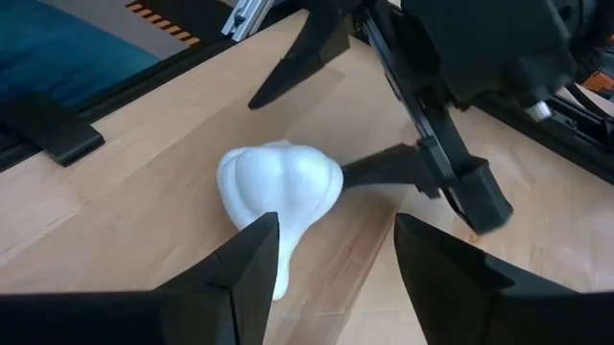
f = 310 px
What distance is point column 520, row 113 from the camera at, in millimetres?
Around 295 mm.

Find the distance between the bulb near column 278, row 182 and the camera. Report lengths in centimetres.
Estimated at 13.6 cm.

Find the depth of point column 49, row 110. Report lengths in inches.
Looks like 6.9 in.

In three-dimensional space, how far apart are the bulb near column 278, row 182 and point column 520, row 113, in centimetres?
The distance is about 27.3 cm.

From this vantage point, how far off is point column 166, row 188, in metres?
0.172 m, roughly.

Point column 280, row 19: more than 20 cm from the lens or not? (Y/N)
Y.

